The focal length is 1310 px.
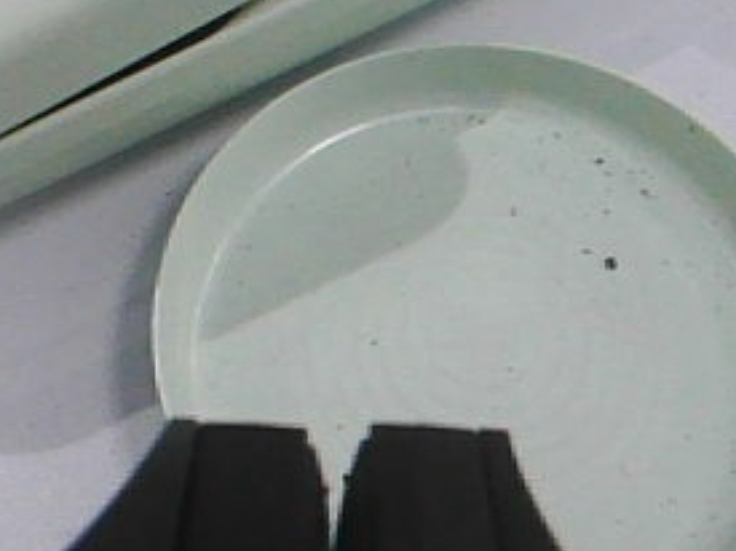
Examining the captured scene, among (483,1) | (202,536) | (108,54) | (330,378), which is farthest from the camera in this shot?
(483,1)

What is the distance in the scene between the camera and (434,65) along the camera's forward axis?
0.402 m

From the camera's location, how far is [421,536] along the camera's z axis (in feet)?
0.321

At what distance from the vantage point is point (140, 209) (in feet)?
1.291

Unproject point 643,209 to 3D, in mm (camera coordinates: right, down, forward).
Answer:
(83, -20, 396)

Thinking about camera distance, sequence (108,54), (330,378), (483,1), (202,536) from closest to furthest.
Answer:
(202,536) → (108,54) → (330,378) → (483,1)

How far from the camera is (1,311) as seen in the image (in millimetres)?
377

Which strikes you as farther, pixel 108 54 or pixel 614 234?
pixel 614 234

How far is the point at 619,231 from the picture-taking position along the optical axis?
1.286ft

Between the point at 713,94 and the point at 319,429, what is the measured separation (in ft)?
0.563

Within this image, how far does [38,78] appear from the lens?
1.051 ft

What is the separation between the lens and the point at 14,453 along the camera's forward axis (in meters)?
0.358

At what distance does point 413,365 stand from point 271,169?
0.241 ft

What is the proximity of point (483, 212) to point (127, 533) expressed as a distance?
1.002 ft

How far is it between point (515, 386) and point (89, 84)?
0.466 feet

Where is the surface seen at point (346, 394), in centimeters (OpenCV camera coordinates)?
(-0.6, 3.3, 36.4)

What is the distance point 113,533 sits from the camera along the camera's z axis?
3.70 inches

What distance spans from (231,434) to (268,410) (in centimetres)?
25.0

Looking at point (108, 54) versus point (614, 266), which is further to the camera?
point (614, 266)

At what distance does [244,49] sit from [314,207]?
55 mm

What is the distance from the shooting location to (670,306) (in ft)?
1.251

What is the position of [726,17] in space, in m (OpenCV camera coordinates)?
(0.119, -0.086, 0.438)
